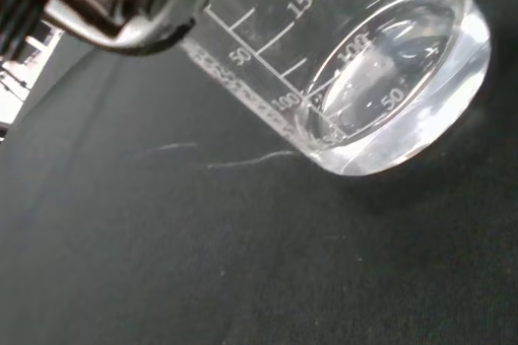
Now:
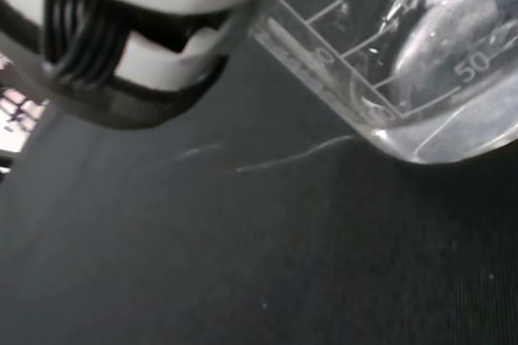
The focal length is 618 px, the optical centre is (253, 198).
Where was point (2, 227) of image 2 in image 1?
[0, 195]
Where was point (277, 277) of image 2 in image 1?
[232, 253]
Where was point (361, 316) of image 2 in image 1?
[283, 282]
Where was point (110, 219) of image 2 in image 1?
[103, 197]
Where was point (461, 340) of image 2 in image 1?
[338, 298]
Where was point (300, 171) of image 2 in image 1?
[253, 174]
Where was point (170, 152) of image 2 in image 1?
[154, 143]
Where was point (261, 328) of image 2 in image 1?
[219, 289]
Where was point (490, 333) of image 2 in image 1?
[354, 294]
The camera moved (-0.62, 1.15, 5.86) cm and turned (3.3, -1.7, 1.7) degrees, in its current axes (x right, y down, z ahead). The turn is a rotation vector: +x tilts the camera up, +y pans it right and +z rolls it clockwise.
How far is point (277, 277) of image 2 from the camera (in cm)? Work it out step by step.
Same point in image 1: (232, 253)
Lens distortion: small
Corrected for the turn = (232, 253) rotated by (-3.3, 1.7, -1.7) degrees = (252, 289)
Shift in x = 252 - 277 = -25 px
Pixels from centre = 252 - 253 = -1 px
Depth = (focal length × move right - pixels from centre × move ahead) / shift = (618 × (-0.62) - (-1) × 5.86) / (-25) = (-383.16 - (-5.86)) / (-25) = -377.3 / (-25) = 15.1 cm
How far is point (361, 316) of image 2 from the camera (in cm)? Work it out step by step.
Same point in image 1: (283, 282)
Lens distortion: small
Corrected for the turn = (283, 282) rotated by (-3.3, 1.7, -1.7) degrees = (305, 318)
Shift in x = 305 - 361 = -56 px
Pixels from centre = 305 - 253 = 52 px
Depth = (focal length × move right - pixels from centre × move ahead) / shift = (618 × (-0.62) - 52 × 5.86) / (-56) = (-383.16 - 304.72) / (-56) = -687.88 / (-56) = 12.3 cm
